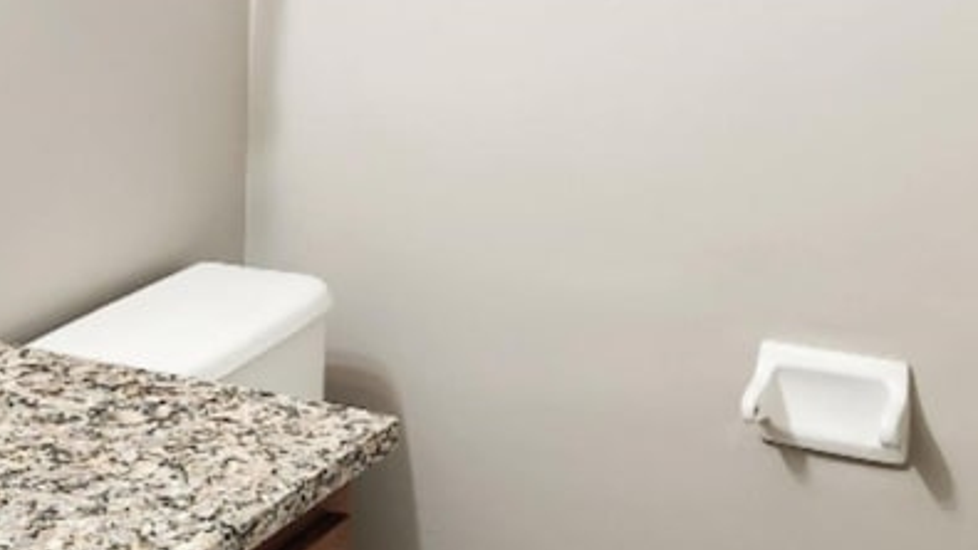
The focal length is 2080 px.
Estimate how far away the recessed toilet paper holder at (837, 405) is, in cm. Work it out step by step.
Edges: (743, 391), (913, 420)
Physical size ~ 20.2 cm
Size in the image = sqrt((913 - 743)**2 + (420 - 391)**2) = 172 px
Distance from the camera = focal length * physical size / size in the image = 2080 * 20.2 / 172 = 244.3 cm
